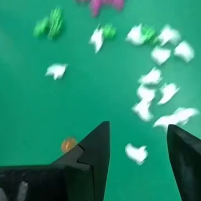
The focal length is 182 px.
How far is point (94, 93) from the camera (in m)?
0.309
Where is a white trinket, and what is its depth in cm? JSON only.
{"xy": [136, 153], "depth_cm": 28.3}
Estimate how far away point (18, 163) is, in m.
0.309
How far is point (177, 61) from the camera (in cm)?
29.7
